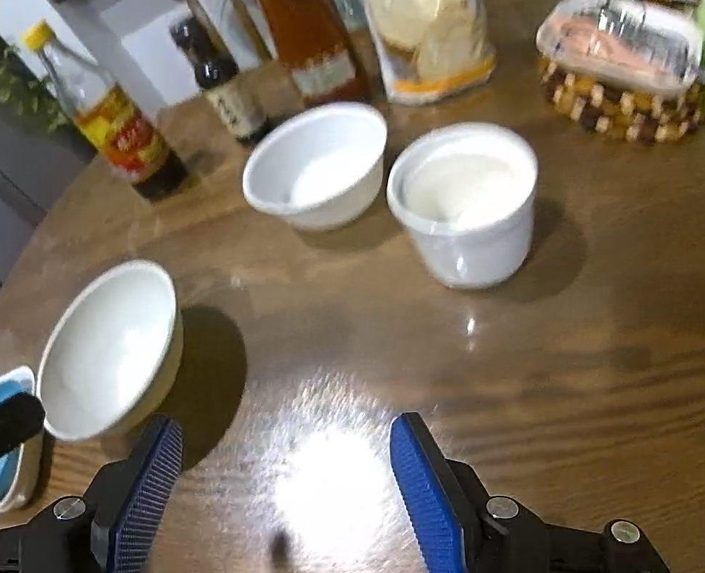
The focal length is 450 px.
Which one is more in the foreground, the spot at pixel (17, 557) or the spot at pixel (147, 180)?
spot at pixel (17, 557)

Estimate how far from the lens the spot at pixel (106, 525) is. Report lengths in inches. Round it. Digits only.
3

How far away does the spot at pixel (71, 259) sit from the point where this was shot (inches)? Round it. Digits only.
19

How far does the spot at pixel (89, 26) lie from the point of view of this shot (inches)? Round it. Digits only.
43

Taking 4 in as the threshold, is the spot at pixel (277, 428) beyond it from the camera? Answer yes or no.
yes

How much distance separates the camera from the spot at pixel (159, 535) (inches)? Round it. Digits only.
9

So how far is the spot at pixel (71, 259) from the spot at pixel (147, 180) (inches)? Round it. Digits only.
6

